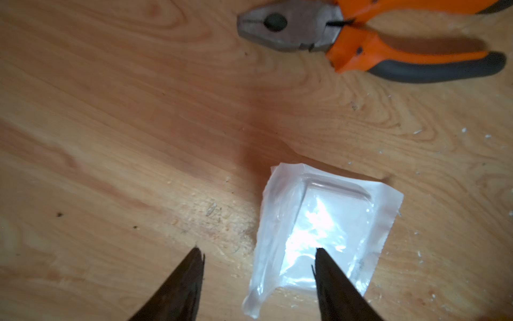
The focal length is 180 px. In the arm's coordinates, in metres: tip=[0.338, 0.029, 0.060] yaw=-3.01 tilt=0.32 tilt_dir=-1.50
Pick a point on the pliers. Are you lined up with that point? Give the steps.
Pliers: pixel (289, 25)
Spot straight below the gripper: (258, 219)
Offset right in the image ~ 0.017 m
Offset up in the image ~ 0.117 m
Image right, in the arm's axes = (cos(yaw), sin(yaw)) = (cos(-3.01), sin(-3.01)) = (-0.991, -0.131)
Image up, in the arm's axes = (-sin(yaw), cos(yaw)) = (0.131, -0.991)
Move = offset right * image right + offset up * image up = 0.017 * (-0.991, -0.131) + 0.117 * (0.131, -0.991) = (-0.002, -0.118) m
Goal = tip + move = (0.338, 0.029) + (-0.002, -0.118) = (0.336, -0.089) m
Length of the move = sqrt((-0.002)**2 + (-0.118)**2) = 0.118 m
Lined up (within 0.02 m)? 0.118 >= 0.02, so no
